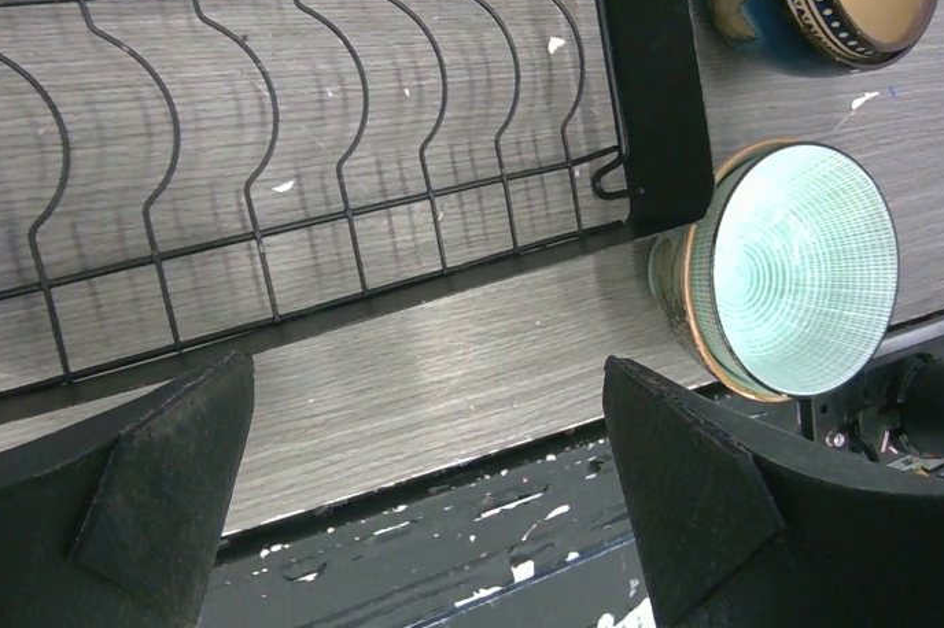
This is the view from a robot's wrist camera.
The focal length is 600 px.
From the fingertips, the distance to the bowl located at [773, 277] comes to 24.0 centimeters.
